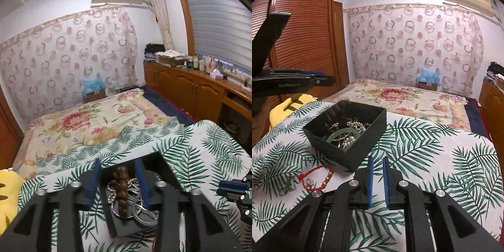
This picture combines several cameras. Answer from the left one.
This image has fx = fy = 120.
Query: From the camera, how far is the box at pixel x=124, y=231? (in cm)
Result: Approx. 15.0 cm
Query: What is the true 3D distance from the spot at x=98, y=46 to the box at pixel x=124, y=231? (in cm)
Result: Approx. 204.9 cm
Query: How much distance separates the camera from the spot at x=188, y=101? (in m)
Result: Approx. 1.391 m
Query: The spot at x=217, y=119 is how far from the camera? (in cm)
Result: Approx. 104.5 cm
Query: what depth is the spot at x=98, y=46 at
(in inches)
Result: Approx. 60.8 in
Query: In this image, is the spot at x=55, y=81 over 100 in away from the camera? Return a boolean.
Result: False
